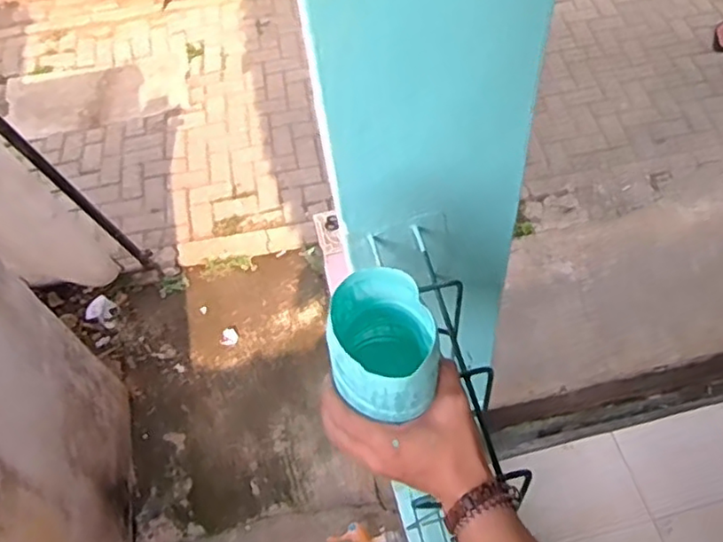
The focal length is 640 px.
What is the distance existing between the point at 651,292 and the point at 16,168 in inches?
91.77

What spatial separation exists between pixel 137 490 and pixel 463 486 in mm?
2327

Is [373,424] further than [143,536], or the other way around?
[143,536]

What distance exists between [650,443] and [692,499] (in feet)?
0.71

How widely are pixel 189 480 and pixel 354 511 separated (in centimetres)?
67.5

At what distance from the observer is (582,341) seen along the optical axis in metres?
2.43

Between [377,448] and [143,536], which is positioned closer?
[377,448]

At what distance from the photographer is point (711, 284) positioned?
2.50 m

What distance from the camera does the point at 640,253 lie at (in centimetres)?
259.6

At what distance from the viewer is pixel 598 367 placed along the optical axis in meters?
2.35

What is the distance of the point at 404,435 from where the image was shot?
0.48m

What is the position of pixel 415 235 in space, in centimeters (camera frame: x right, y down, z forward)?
(5.9, -3.8, 69.2)

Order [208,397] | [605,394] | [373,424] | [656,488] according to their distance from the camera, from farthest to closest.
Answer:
1. [208,397]
2. [605,394]
3. [656,488]
4. [373,424]

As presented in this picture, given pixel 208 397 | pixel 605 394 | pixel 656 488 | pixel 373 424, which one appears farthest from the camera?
pixel 208 397

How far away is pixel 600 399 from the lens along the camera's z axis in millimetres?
2367

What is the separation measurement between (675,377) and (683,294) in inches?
13.45

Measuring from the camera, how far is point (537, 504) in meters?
2.13

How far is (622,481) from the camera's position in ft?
6.84

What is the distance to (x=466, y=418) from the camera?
0.49 m

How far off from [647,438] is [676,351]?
380mm

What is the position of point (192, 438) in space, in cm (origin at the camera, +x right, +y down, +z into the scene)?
(-67.3, 67.2, 259.6)

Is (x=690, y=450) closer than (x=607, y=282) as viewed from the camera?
Yes

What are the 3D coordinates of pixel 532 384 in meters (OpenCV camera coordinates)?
(0.636, 0.421, 2.339)
